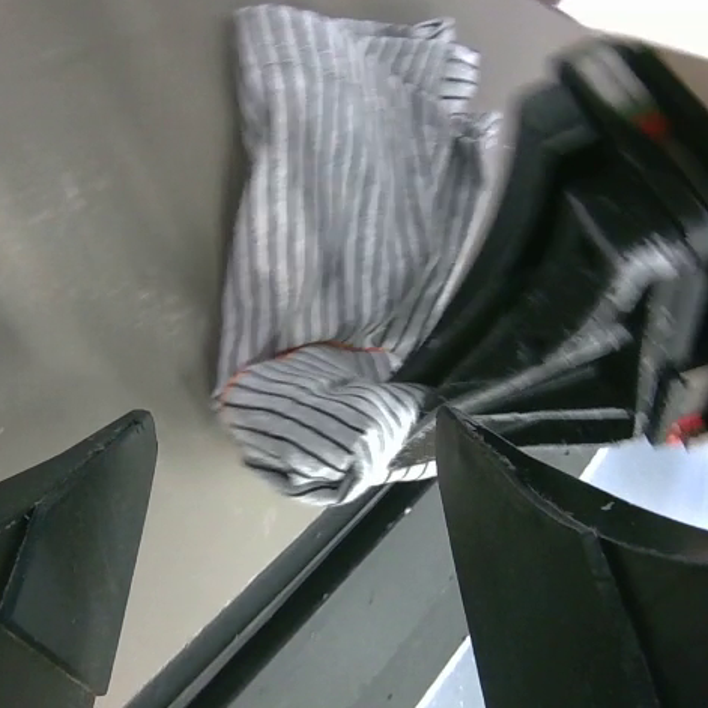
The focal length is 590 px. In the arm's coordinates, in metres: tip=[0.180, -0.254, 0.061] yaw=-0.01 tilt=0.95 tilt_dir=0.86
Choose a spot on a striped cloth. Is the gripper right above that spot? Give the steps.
Striped cloth: at (357, 227)
Where the gripper would land: (187, 384)
Offset right in the image ≈ 0.057 m
Offset up in the image ≈ 0.049 m
Image right, in the arm's axes = (cos(yaw), sin(yaw)) = (cos(-0.01), sin(-0.01)) = (1.000, -0.010)
Image up, in the arm's axes = (-sin(yaw), cos(yaw)) = (0.010, 1.000)
Move = offset right × image right + offset up × image up = 0.057 × (1.000, -0.010) + 0.049 × (0.010, 1.000) = (0.057, 0.048) m
New position = tip + move = (0.180, -0.254) + (0.057, 0.048) = (0.237, -0.206) m
Distance to move = √(0.057² + 0.048²) = 0.075 m
Lined up (within 0.02 m)? 0.075 ≥ 0.02, so no
